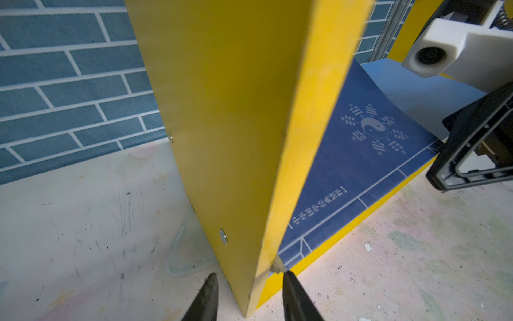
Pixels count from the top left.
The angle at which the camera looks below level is 43 deg.
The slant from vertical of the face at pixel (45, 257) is 90 deg.
